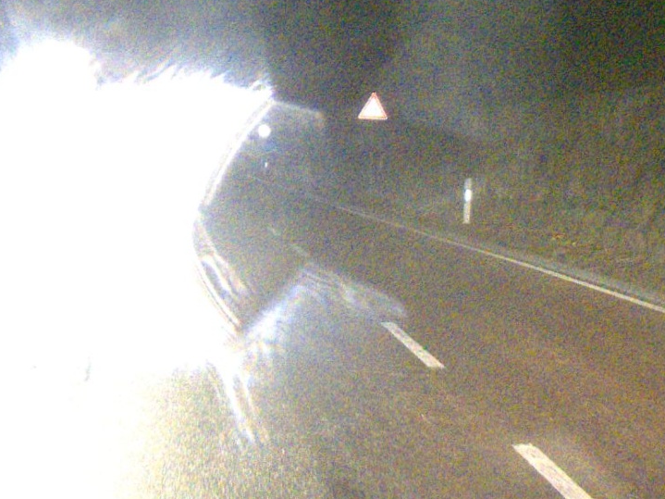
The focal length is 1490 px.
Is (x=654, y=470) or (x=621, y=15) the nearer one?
(x=654, y=470)

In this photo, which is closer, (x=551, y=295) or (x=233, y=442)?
(x=233, y=442)

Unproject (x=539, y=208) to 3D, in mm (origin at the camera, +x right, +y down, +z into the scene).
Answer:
(3659, -697, 26505)

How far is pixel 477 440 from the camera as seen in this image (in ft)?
27.9

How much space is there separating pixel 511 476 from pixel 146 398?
9.23ft

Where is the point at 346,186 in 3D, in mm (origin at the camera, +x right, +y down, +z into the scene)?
(411, -1764, 43864)

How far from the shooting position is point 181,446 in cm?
815

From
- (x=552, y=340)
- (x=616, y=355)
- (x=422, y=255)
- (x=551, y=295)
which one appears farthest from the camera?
(x=422, y=255)

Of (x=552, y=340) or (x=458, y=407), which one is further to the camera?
(x=552, y=340)

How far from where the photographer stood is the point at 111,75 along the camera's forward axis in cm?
2499

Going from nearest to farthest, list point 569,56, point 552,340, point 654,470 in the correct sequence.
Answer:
1. point 654,470
2. point 552,340
3. point 569,56

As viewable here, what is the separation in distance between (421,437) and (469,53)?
117ft

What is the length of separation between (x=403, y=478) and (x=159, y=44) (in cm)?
1844

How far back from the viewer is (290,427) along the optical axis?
28.5 ft

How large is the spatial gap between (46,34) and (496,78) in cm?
2329

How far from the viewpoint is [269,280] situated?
18743mm

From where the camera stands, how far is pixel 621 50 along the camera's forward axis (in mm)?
35038

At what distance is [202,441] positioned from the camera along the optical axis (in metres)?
8.21

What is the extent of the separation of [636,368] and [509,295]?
5963 millimetres

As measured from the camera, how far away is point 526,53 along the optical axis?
43.2 metres

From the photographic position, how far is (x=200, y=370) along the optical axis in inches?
428

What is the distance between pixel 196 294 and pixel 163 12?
9583 mm

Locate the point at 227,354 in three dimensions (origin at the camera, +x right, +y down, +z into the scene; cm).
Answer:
(-80, 75, 1143)
